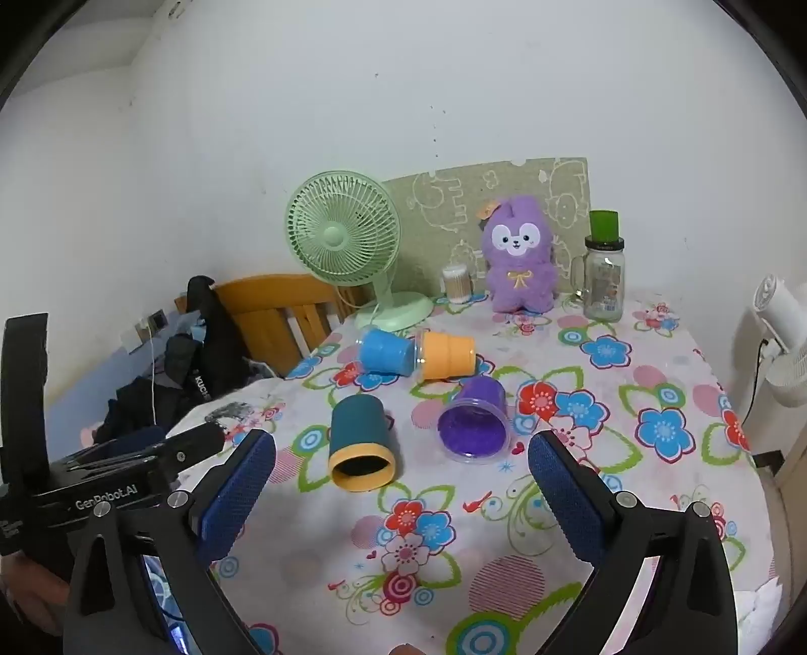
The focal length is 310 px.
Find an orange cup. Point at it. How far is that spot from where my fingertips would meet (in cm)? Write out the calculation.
Where the fingertips would meet: at (403, 430), depth ≈ 12.9 cm
Orange cup: at (444, 355), depth ≈ 40.3 cm
Ahead = object depth - fingertip depth = 40.3 - 12.9 = 27.4 cm
Right of the fingertips ≈ 5.5 cm
Down from the fingertips ≈ -2.2 cm
Distance = √(ahead² + right² + down²) = √(27.4² + 5.5² + (-2.2)²) = 28.0 cm
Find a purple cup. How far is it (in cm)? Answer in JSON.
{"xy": [474, 423], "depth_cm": 33.0}
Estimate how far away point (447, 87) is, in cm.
45.9
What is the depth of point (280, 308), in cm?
91.5
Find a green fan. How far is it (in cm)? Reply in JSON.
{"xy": [343, 223], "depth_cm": 48.2}
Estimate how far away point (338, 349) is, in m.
0.597
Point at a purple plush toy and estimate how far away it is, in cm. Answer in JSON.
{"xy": [517, 240], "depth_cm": 51.4}
